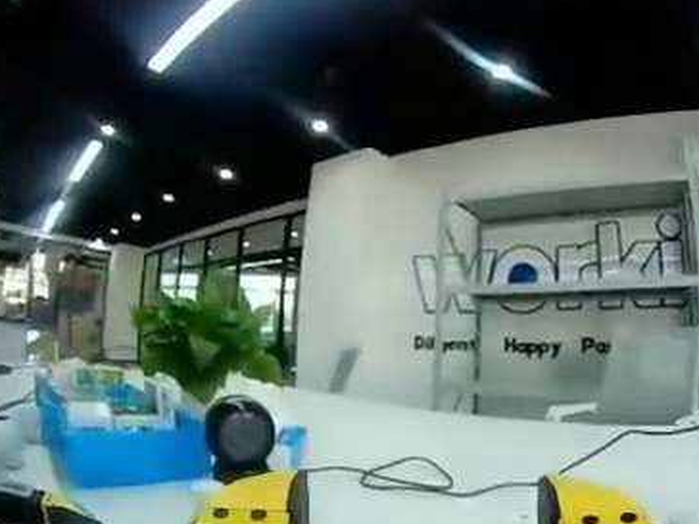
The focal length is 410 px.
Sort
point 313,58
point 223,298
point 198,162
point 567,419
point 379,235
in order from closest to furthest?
1. point 223,298
2. point 567,419
3. point 313,58
4. point 379,235
5. point 198,162

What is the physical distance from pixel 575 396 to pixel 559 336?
413 mm

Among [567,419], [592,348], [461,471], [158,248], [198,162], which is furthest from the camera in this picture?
[158,248]

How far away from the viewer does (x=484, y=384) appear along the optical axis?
254.4 cm

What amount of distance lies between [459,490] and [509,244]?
2452mm

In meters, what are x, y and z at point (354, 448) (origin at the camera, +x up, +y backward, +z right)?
(-0.355, -0.726, -0.002)

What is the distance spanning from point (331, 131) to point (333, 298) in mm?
1481

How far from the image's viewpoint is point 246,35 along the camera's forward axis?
246.8 cm

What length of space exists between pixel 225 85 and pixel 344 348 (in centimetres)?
231.5

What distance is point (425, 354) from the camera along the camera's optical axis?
2984 mm

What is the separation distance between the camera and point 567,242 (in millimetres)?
2420

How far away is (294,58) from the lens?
8.848 ft

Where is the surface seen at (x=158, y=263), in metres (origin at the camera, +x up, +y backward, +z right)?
(0.007, -6.865, -3.521)

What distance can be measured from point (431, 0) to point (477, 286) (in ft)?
5.681

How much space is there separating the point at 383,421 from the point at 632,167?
2.378 meters

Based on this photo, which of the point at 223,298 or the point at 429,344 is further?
the point at 429,344

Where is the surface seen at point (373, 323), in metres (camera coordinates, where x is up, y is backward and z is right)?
(-0.501, -3.300, 0.192)

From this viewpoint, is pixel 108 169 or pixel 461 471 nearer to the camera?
pixel 461 471

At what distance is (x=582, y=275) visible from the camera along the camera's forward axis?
2319mm

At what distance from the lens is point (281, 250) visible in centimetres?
484.6

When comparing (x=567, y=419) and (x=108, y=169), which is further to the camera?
(x=108, y=169)

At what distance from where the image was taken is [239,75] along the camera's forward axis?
2.930 m

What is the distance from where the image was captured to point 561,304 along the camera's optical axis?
2.371 m
